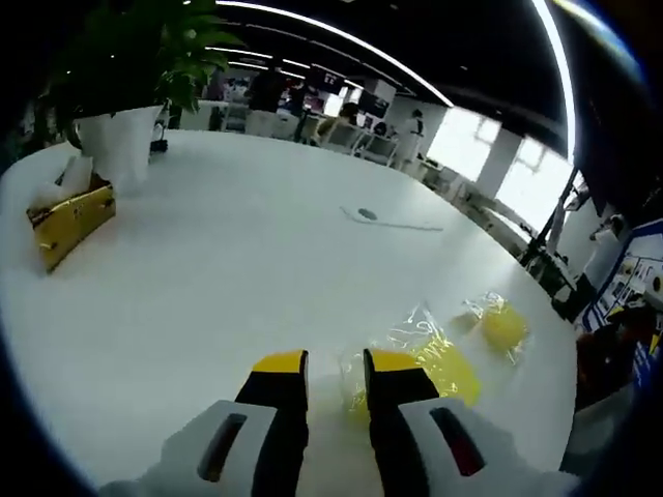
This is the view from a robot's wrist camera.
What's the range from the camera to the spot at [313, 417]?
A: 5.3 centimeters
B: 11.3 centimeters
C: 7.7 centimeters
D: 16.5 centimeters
B
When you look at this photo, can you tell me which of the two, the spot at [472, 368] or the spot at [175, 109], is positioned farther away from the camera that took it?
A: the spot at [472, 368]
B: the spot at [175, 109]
B
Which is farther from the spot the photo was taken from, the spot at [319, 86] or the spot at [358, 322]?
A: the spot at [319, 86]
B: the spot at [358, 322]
A
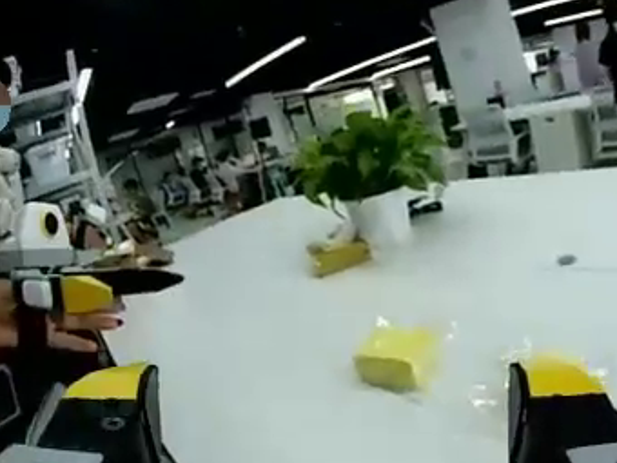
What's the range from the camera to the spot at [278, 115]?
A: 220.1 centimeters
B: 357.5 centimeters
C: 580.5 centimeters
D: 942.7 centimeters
C
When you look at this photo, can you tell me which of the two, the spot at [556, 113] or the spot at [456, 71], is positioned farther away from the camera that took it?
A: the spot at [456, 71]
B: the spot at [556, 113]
A
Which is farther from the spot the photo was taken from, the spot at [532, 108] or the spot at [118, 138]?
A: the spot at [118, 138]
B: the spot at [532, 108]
A
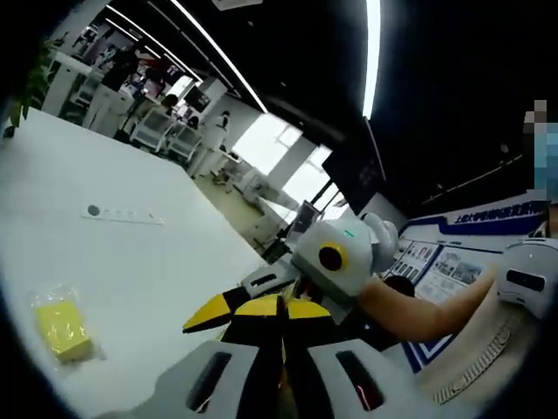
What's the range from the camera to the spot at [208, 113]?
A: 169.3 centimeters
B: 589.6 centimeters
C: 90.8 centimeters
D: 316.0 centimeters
B
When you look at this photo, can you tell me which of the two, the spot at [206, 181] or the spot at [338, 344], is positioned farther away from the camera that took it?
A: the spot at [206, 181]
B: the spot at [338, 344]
A
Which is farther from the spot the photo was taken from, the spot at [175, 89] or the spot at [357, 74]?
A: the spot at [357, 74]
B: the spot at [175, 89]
B
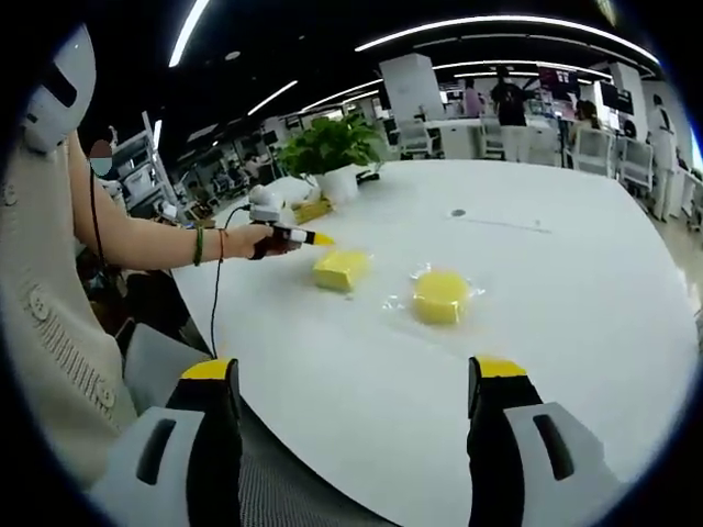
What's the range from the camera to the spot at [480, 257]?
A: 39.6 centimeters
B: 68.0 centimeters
A
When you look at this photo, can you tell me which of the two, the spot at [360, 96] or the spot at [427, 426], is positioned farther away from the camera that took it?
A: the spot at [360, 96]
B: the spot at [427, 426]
A
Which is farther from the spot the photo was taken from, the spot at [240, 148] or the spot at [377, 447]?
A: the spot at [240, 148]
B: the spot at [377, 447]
A
